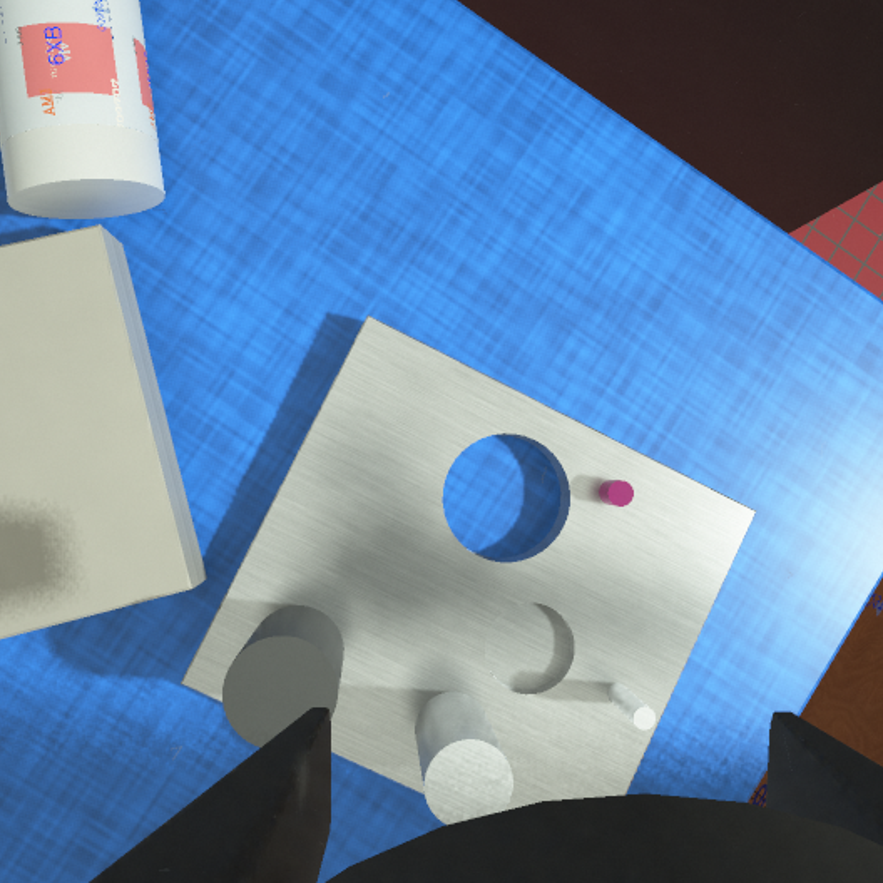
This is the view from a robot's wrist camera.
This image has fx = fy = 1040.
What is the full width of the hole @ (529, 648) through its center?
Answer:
2.8 centimeters
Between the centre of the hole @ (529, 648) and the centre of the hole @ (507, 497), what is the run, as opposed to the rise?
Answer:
4.6 centimeters
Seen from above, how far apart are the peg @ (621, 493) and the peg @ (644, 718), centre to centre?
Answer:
6.1 centimeters
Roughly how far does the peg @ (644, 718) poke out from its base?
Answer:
3.2 centimeters
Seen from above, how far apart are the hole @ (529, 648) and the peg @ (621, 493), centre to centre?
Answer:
5.4 centimeters
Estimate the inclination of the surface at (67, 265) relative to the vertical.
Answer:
90°
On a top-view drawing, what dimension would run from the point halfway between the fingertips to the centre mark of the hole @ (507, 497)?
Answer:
3.6 centimeters
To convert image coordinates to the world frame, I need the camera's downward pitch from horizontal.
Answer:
86°
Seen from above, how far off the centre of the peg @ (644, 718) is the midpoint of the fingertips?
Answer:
5.7 centimeters
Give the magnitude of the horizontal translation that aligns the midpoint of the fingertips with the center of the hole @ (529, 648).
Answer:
2.6 centimeters
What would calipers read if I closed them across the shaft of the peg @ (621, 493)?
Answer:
0.8 centimeters
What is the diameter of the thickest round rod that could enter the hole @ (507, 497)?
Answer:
3.9 centimeters
